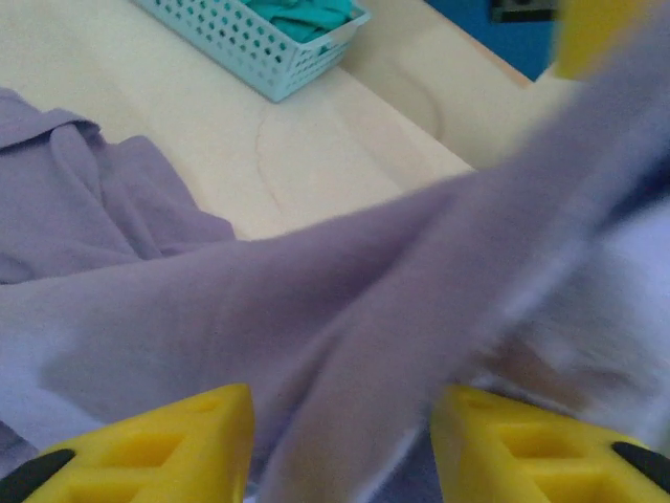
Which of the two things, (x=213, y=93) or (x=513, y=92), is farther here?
(x=513, y=92)

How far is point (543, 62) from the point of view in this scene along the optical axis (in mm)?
552

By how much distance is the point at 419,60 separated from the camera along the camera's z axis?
2.021 feet

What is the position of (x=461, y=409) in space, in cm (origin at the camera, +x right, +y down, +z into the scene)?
(2.3, 2.9, 7.6)

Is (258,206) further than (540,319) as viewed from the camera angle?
Yes

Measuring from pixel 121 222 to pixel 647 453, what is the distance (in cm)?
29.3

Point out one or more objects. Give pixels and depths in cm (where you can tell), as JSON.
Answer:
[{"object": "basket", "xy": [252, 47], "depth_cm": 45.9}, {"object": "purple cloth", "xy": [345, 315]}]

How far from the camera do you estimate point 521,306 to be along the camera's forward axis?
68 mm

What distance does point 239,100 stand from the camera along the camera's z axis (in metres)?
0.472

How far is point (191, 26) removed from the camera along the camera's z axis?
1.567ft

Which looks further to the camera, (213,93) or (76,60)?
(213,93)

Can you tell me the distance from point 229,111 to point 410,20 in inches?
12.49

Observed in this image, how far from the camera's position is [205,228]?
0.317 meters

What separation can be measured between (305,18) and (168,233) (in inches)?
13.78

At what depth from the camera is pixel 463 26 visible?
56.7cm

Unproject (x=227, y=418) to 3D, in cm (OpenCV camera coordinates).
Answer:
(-2.0, 3.1, 7.6)

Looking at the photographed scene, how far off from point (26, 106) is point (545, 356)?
0.390 m

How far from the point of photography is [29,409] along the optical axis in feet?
0.558
